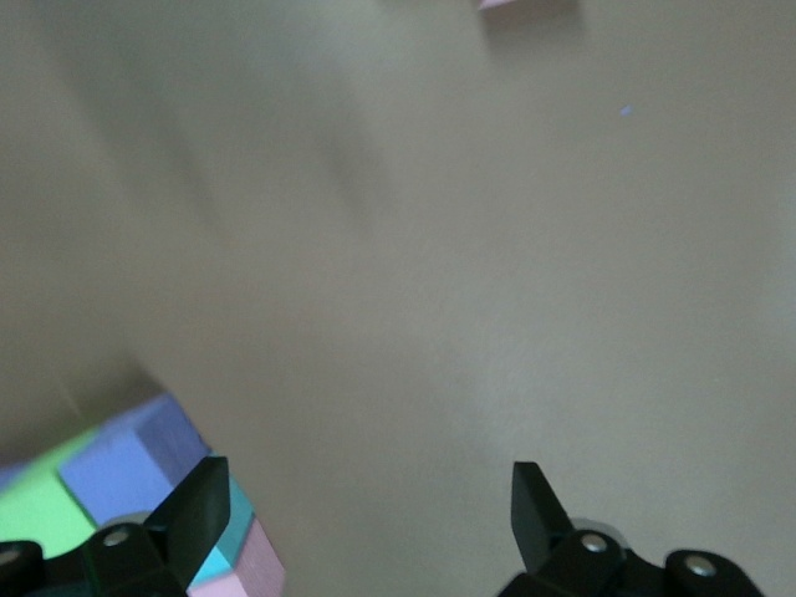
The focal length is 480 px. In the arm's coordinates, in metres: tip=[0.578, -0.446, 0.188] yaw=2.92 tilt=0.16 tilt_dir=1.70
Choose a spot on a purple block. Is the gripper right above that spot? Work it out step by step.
Purple block: pixel (144, 450)
Going straight down, the gripper lands at: (373, 328)
Gap right in the image: about -0.147 m
Gap up in the image: about -0.062 m
Image right, in the arm's axes = (cos(yaw), sin(yaw)) = (cos(2.92), sin(2.92)) = (-0.976, 0.220)
Image up, in the arm's axes = (-sin(yaw), cos(yaw)) = (-0.220, -0.976)
Move = gap right * image right + gap up * image up = -0.147 * (-0.976, 0.220) + (-0.062) * (-0.220, -0.976) = (0.157, 0.028) m
Goal = tip + move = (0.578, -0.446) + (0.157, 0.028) = (0.735, -0.418) m
Distance to move = sqrt(0.157^2 + 0.028^2) = 0.159 m
Lined up (within 0.02 m)? 0.159 >= 0.02, so no
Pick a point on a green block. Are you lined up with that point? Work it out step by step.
Green block: pixel (40, 510)
Going straight down, the gripper lands at: (373, 328)
Gap right in the image: about -0.220 m
Gap up in the image: about -0.102 m
Image right, in the arm's axes = (cos(yaw), sin(yaw)) = (cos(2.92), sin(2.92)) = (-0.976, 0.220)
Image up, in the arm's axes = (-sin(yaw), cos(yaw)) = (-0.220, -0.976)
Move = gap right * image right + gap up * image up = -0.220 * (-0.976, 0.220) + (-0.102) * (-0.220, -0.976) = (0.237, 0.051) m
Goal = tip + move = (0.578, -0.446) + (0.237, 0.051) = (0.815, -0.395) m
Distance to move = sqrt(0.237^2 + 0.051^2) = 0.242 m
Lined up (within 0.02 m)? 0.242 >= 0.02, so no
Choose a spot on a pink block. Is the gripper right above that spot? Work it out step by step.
Pink block: pixel (258, 577)
Going straight down, the gripper lands at: (373, 328)
Gap right in the image: about -0.091 m
Gap up in the image: about -0.182 m
Image right, in the arm's axes = (cos(yaw), sin(yaw)) = (cos(2.92), sin(2.92)) = (-0.976, 0.220)
Image up, in the arm's axes = (-sin(yaw), cos(yaw)) = (-0.220, -0.976)
Move = gap right * image right + gap up * image up = -0.091 * (-0.976, 0.220) + (-0.182) * (-0.220, -0.976) = (0.129, 0.158) m
Goal = tip + move = (0.578, -0.446) + (0.129, 0.158) = (0.707, -0.288) m
Distance to move = sqrt(0.129^2 + 0.158^2) = 0.204 m
Lined up (within 0.02 m)? 0.204 >= 0.02, so no
